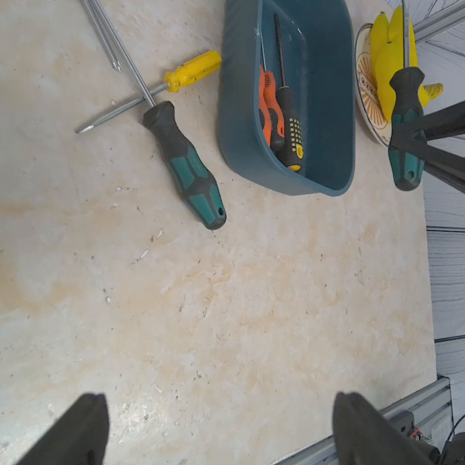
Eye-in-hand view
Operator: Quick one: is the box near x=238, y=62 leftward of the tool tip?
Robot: No.
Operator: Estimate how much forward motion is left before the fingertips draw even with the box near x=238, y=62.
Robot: 26.2 centimetres.
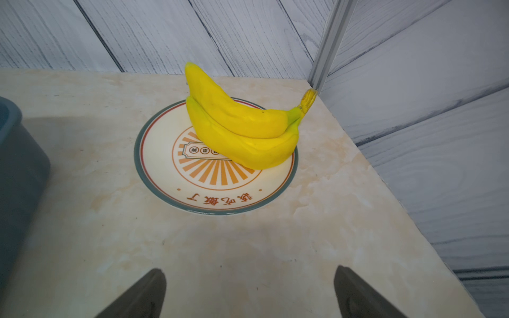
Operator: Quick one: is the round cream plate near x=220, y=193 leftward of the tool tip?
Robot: Yes.
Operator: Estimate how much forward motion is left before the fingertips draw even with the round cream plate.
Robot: 10.0 centimetres.
